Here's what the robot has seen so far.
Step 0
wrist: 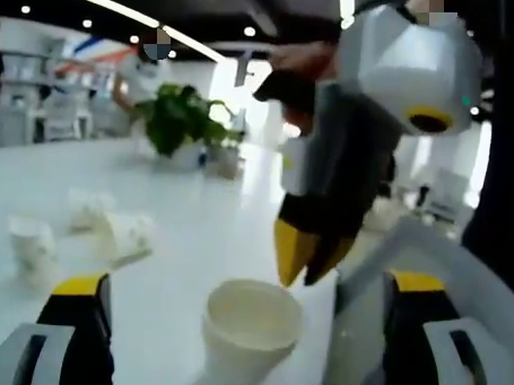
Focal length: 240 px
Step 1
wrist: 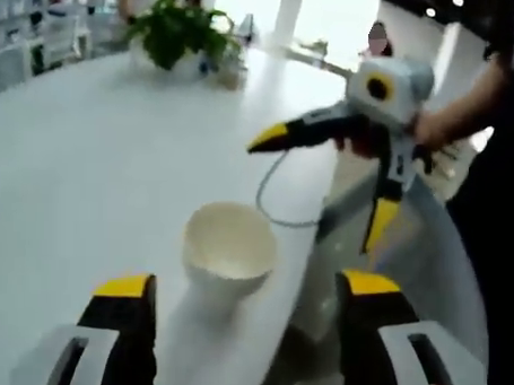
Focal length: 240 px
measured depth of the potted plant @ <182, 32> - 0.583 meters
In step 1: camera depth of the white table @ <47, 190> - 0.274 meters
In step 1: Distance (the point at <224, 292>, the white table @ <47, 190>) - 0.332 meters
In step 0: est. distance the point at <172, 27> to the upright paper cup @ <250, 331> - 5.640 meters
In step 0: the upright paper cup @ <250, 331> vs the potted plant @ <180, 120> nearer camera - the upright paper cup
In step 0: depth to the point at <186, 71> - 5.273 meters
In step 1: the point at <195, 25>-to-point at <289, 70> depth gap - 0.732 meters
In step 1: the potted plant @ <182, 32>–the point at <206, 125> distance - 0.347 meters
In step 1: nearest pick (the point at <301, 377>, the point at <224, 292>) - the point at <224, 292>
